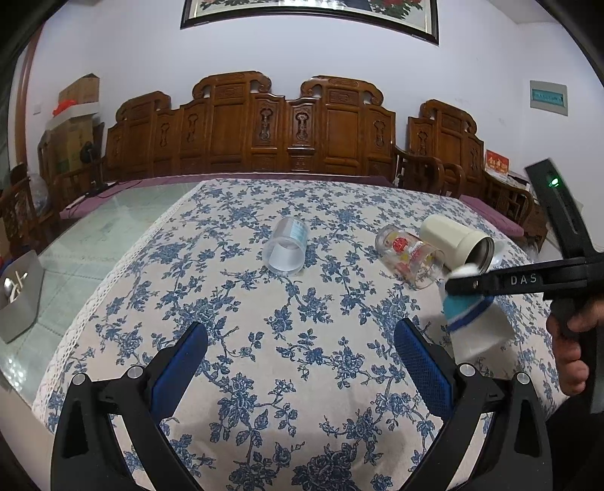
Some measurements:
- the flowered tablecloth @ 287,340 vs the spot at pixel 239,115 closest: the flowered tablecloth @ 287,340
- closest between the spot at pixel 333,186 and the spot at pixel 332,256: the spot at pixel 332,256
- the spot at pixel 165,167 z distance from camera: 50.3 inches
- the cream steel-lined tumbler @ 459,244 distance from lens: 11.7 inches
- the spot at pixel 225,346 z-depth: 8.4 inches
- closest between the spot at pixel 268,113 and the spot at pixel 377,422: the spot at pixel 377,422
